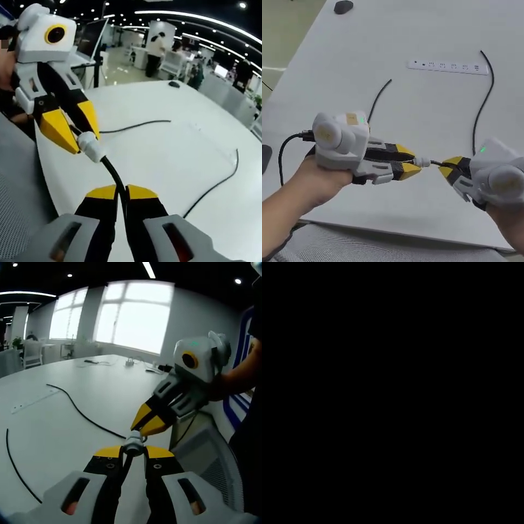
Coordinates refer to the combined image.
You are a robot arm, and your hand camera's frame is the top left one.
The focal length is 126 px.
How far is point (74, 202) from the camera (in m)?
0.224
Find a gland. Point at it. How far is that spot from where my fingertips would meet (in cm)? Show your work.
Where the fingertips would meet: pixel (120, 181), depth ≈ 12.5 cm
Gland: pixel (88, 145), depth ≈ 11.6 cm
Forward = object depth - fingertip depth = 11.6 - 12.5 = -0.9 cm
Right of the fingertips ≈ -3.1 cm
Down from the fingertips ≈ -4.2 cm
Total distance = sqrt(forward^2 + right^2 + down^2) = sqrt((-0.9)^2 + (-3.1)^2 + (-4.2)^2) = 5.3 cm
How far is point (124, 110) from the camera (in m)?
0.525
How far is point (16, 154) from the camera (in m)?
0.226
